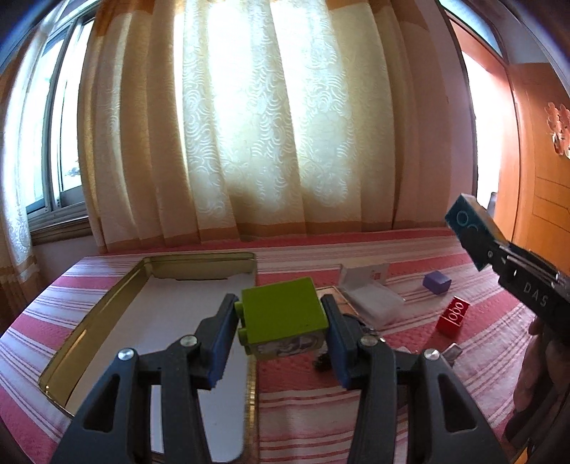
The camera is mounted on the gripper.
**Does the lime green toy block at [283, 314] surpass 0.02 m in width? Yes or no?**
Yes.

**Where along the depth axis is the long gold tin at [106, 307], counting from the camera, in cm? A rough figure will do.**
21 cm.

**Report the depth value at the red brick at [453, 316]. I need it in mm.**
195 mm.

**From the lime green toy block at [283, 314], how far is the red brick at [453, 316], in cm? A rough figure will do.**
24 cm.

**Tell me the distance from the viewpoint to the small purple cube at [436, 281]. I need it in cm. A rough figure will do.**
27 cm.

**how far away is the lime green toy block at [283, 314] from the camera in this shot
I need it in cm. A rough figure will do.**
10 cm.

